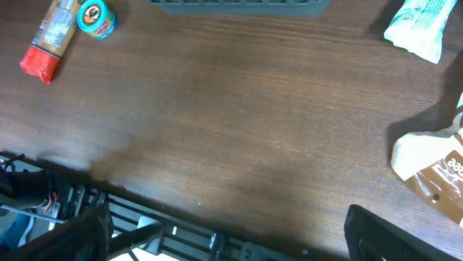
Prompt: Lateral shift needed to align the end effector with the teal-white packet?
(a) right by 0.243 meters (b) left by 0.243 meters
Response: (a)

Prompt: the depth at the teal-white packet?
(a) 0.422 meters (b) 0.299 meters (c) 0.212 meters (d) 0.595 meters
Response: (b)

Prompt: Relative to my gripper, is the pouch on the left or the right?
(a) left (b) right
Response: (b)

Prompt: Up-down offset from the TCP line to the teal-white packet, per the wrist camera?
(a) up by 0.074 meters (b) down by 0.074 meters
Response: (a)

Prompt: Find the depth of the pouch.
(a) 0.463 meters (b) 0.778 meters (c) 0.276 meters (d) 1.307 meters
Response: (c)

